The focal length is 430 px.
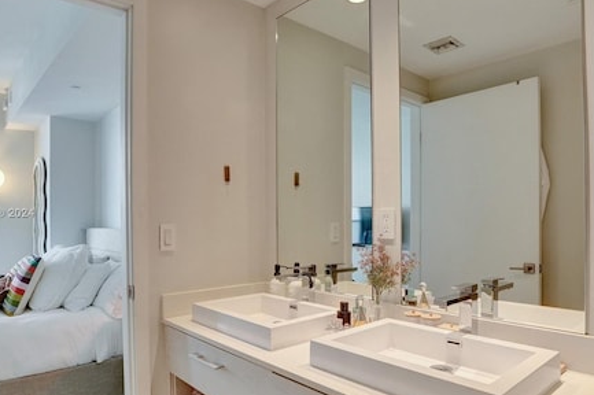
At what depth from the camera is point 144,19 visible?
6.23ft

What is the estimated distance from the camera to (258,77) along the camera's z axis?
7.59 feet

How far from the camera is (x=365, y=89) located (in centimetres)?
187

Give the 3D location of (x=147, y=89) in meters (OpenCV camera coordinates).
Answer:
(-0.66, -0.47, 1.91)

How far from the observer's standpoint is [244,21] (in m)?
2.27

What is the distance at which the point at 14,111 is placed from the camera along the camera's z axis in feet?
14.1

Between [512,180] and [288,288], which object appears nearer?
[512,180]

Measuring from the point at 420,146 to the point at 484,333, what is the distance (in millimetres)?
739

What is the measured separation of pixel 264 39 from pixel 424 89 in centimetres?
103

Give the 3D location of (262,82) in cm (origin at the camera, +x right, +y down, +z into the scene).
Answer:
(-18, -61, 233)

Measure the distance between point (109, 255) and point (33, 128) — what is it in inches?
82.6

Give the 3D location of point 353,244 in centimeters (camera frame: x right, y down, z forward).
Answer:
(26, 22, 194)

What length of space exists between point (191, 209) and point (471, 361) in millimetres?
1348

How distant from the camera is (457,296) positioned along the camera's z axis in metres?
1.41

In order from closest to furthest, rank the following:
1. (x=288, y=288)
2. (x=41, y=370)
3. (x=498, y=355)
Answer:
(x=498, y=355) < (x=288, y=288) < (x=41, y=370)

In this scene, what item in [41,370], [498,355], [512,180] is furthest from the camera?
[41,370]

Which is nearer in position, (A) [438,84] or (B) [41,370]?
(A) [438,84]

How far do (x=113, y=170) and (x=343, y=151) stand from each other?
316 cm

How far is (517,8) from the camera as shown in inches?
57.9

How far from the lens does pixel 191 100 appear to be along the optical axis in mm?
2048

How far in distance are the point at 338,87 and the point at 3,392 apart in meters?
2.55

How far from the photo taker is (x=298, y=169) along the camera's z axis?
2.21 metres

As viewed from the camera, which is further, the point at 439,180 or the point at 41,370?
the point at 41,370
